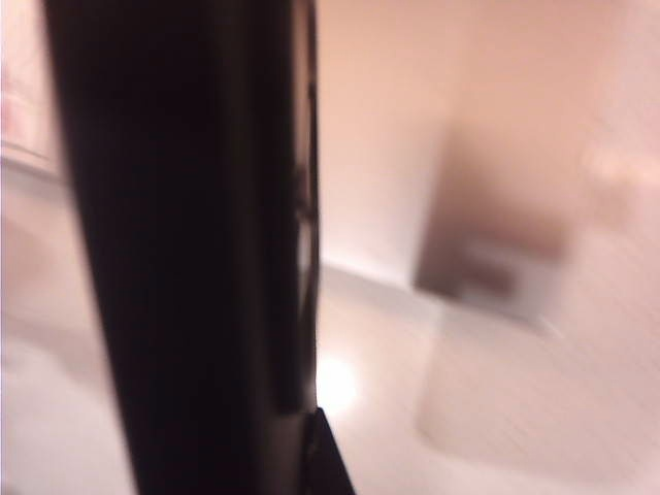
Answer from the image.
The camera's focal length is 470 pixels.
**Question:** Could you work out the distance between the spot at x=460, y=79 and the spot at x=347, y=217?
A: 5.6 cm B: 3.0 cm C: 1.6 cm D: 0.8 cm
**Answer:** A

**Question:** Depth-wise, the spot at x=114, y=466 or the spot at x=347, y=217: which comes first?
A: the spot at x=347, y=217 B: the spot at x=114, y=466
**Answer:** A

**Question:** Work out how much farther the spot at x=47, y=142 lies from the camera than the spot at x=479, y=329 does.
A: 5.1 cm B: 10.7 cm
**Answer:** A

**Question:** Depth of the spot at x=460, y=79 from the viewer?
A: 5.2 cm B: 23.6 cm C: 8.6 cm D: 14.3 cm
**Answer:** D

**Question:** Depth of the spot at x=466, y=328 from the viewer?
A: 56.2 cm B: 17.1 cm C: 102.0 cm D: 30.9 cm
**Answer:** B

